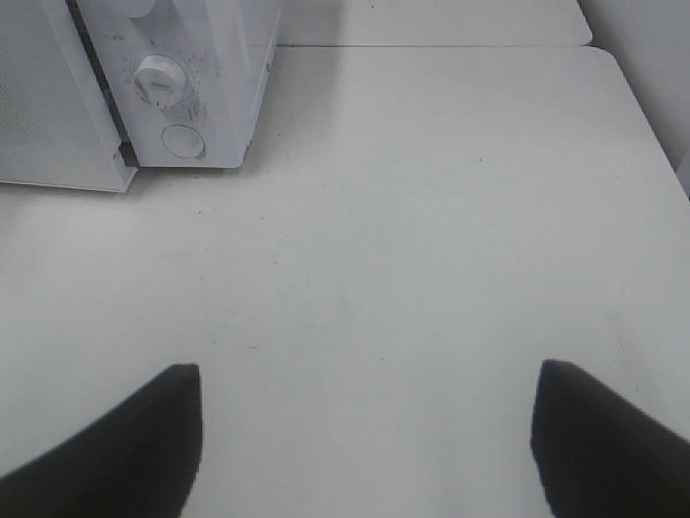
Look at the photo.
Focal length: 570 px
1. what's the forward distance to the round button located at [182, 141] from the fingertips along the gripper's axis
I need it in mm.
398 millimeters
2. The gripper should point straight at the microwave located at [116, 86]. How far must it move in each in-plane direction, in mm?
left by 190 millimeters / up by 32 millimeters
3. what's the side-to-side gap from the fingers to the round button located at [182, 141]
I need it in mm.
left by 151 millimeters
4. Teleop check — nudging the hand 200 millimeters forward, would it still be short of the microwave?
yes
